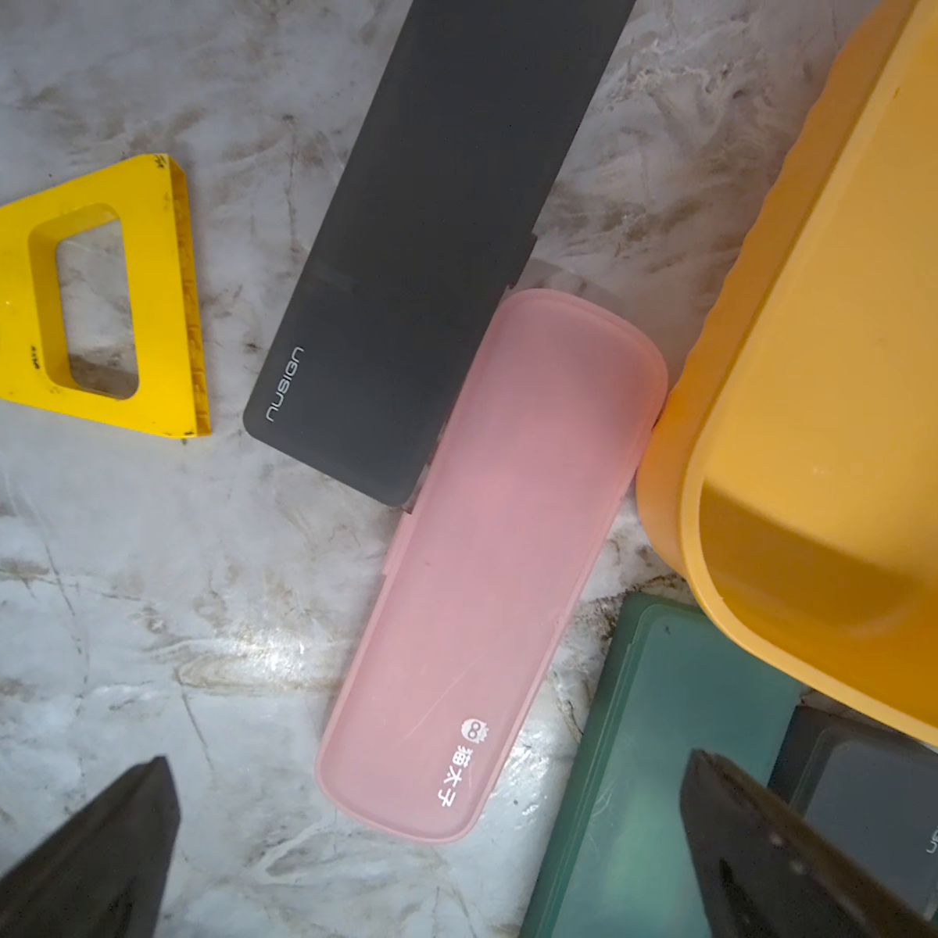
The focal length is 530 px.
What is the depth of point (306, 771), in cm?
23.5
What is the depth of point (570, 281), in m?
0.213
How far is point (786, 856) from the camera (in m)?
0.069
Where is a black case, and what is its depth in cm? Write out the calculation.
Position in the image: (419, 255)
Edge pixels: (340, 181), (527, 259)
Apparent size = sqrt((527 - 340)^2 + (259 - 181)^2) = 203 px
Actual size ≈ 7.0 cm
Distance from the camera = focal length * actual size / apparent size = 530 * 7.0 / 203 = 18.3 cm
